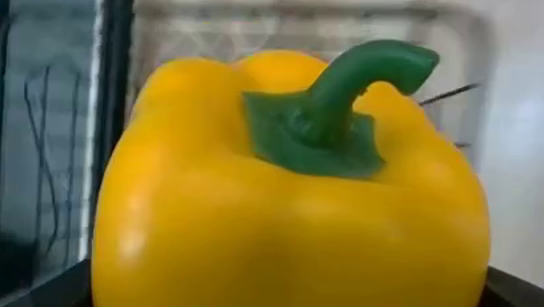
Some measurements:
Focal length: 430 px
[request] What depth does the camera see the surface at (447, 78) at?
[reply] Roughly 31.5cm.
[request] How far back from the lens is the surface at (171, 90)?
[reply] Roughly 8.3cm.
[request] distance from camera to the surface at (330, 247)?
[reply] Roughly 6.7cm.
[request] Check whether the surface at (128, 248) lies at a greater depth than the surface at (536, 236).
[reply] No.
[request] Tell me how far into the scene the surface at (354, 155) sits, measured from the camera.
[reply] Roughly 8.0cm.
